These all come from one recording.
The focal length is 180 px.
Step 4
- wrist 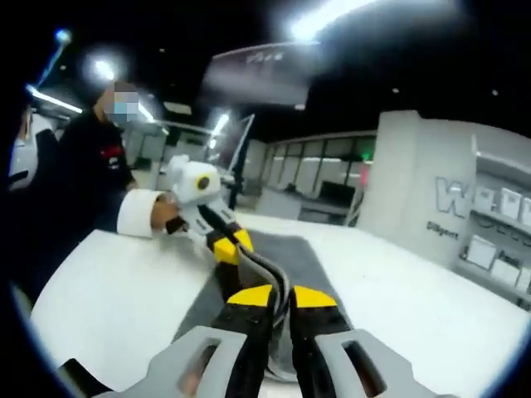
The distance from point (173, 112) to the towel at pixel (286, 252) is 189.5 in.
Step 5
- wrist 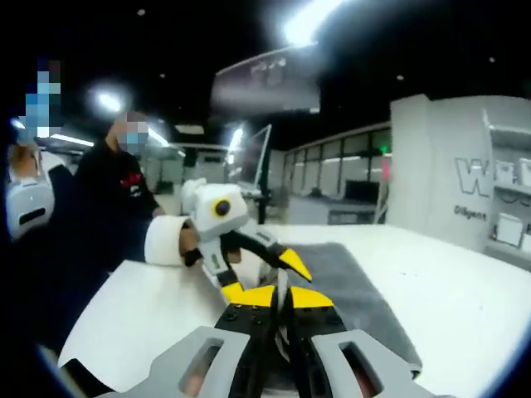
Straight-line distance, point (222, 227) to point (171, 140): 185.3 in.
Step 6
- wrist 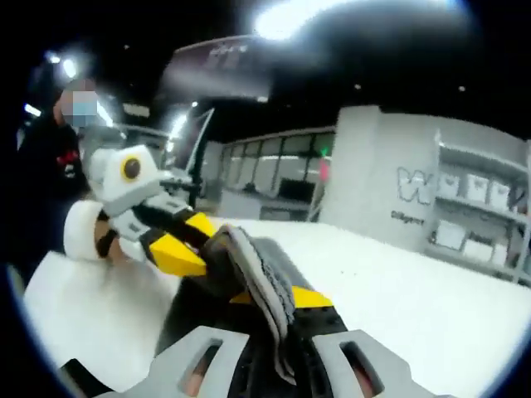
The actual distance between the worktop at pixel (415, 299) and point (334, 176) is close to 101.2 in.
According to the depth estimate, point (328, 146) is 141.5 in from the camera.
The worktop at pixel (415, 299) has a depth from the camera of 9.6 in.
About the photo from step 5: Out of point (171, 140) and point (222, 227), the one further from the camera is point (171, 140).
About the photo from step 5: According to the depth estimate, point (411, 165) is 76.6 in from the camera.
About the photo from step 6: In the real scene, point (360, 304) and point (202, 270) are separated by 10.2 in, point to point.
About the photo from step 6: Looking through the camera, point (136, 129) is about 126.3 in away.
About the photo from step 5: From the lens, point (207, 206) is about 8.2 in away.
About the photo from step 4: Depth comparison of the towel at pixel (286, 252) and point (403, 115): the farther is point (403, 115).
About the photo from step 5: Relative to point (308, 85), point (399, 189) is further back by 64.0 in.
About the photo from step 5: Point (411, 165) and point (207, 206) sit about 107.1 in from each other.
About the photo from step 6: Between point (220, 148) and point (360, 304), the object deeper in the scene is point (220, 148).
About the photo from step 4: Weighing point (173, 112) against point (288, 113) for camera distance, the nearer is point (288, 113).
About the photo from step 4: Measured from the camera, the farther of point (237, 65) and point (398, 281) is point (237, 65).
